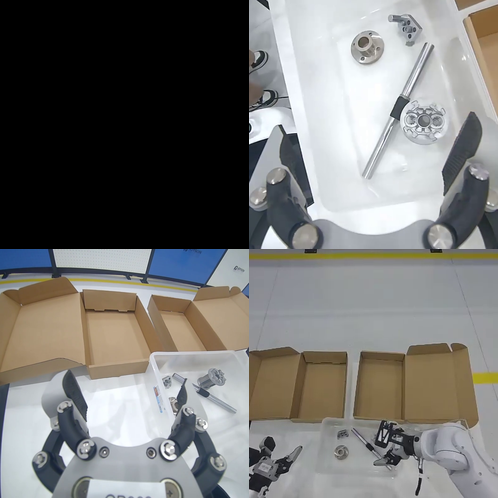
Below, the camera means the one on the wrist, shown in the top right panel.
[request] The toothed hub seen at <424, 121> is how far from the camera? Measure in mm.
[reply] About 225 mm
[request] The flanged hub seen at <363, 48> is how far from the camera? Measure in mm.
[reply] About 295 mm
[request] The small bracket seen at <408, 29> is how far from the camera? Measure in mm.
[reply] About 278 mm
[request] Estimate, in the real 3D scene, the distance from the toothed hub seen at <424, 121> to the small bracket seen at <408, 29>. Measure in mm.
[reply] About 149 mm
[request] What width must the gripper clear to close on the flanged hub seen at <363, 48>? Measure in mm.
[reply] About 57 mm
